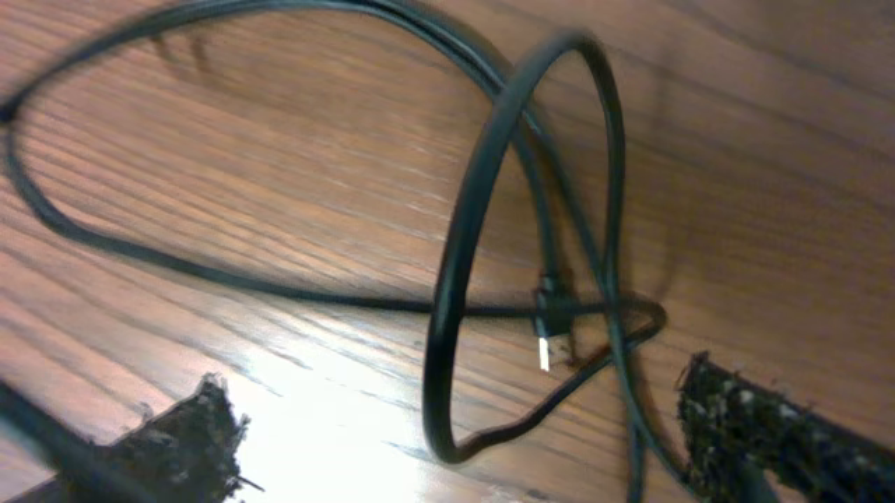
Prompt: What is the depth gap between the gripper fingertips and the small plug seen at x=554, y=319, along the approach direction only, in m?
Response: 0.075 m

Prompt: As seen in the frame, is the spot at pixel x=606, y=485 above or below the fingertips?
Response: below

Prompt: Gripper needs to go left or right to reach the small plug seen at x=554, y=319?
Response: right

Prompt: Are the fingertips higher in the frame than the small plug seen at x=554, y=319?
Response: no

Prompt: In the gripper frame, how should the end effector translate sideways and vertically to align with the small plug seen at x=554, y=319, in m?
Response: 0.042 m right and 0.025 m down

